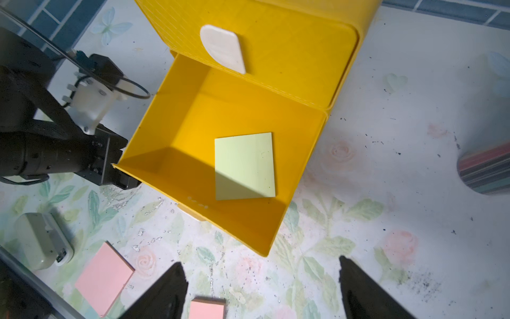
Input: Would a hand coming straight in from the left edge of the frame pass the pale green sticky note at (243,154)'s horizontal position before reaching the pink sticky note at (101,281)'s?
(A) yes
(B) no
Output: B
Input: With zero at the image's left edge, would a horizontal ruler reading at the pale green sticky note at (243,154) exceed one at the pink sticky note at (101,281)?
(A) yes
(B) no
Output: A
